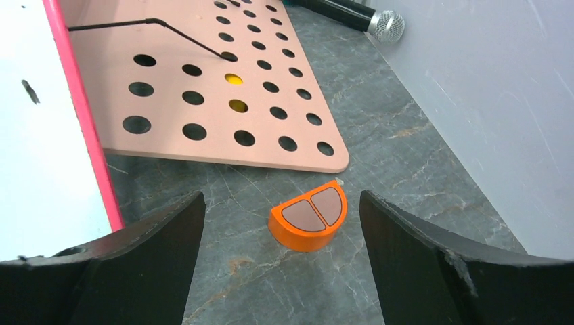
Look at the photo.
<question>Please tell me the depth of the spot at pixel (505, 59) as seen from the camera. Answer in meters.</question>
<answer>0.304 meters</answer>
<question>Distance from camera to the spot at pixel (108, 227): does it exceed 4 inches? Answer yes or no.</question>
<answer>yes</answer>
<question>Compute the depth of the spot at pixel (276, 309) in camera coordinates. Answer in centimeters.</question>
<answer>21.3 centimeters</answer>
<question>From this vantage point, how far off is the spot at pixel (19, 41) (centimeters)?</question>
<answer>13.9 centimeters</answer>
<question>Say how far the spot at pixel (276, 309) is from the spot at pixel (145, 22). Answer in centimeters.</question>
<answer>30.4 centimeters</answer>
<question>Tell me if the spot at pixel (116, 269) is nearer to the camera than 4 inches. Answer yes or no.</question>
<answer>yes</answer>
